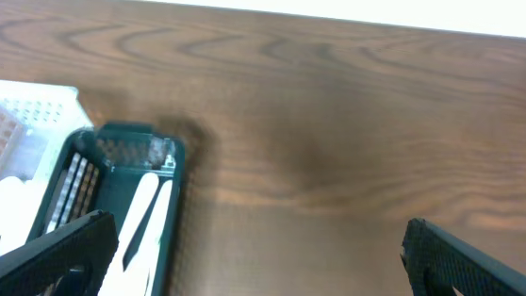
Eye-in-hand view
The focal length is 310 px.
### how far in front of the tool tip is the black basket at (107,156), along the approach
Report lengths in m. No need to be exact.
0.25 meters

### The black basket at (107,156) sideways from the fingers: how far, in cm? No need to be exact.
18 centimeters left

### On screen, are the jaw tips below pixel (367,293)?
no

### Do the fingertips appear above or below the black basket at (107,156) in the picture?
below

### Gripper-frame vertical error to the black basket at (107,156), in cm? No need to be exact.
11 centimeters down

